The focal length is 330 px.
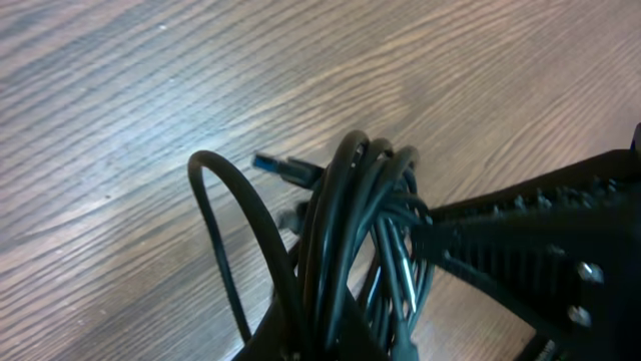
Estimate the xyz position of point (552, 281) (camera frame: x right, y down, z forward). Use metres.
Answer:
(0.081, 0.035, 0.114)

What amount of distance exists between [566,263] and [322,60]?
9.35 inches

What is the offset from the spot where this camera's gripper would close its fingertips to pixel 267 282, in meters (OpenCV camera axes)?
(-0.041, 0.046, 0.161)

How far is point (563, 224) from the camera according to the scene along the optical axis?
0.333 feet

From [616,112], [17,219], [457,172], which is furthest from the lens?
[616,112]

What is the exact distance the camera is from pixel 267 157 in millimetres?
257

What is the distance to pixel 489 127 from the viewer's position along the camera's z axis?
0.36 metres

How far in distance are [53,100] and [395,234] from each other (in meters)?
0.23

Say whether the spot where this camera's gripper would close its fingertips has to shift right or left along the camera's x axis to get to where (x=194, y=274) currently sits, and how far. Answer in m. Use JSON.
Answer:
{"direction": "left", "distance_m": 0.091}

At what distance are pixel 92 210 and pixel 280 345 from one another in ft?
0.70

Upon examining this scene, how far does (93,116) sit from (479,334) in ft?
1.30

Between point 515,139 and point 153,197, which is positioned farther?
point 515,139

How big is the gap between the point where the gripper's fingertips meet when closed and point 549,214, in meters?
0.08

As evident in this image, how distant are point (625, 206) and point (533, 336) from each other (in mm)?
354

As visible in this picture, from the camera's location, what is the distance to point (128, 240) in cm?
22.1

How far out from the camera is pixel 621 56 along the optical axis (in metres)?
0.48

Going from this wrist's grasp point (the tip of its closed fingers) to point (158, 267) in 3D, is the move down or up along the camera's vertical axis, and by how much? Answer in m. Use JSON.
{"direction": "down", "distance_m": 0.027}

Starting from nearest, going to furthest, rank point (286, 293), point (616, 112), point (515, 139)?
point (286, 293) < point (515, 139) < point (616, 112)

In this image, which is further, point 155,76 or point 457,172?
point 457,172

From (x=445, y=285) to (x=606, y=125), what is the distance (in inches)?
13.94

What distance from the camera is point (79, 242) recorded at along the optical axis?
0.690 feet

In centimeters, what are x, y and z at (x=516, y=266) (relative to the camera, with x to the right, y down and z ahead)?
(7.3, 3.2, 12.0)

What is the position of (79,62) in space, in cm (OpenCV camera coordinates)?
(-16.2, -7.9, 21.6)

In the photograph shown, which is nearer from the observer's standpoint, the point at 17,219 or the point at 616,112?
the point at 17,219

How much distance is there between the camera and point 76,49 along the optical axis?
0.22m

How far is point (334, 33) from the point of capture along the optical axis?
29.2cm

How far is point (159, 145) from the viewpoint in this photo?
0.761 feet
